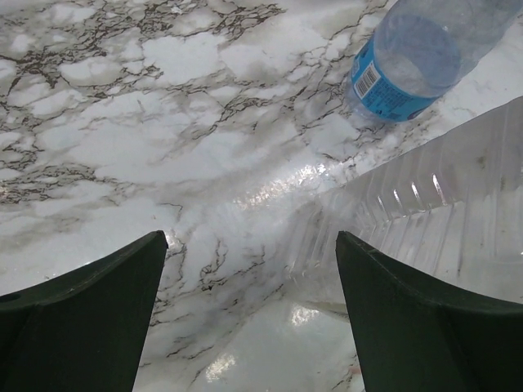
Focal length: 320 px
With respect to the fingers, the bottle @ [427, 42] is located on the right.
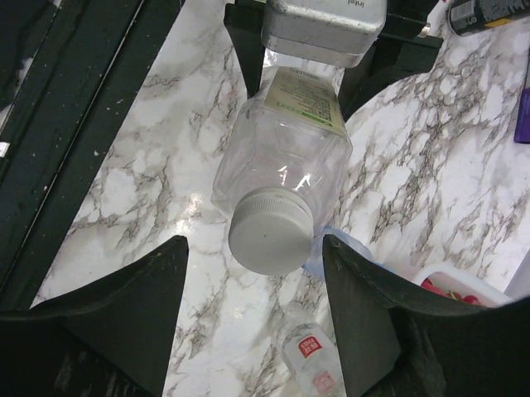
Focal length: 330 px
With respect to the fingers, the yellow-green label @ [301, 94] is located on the right.
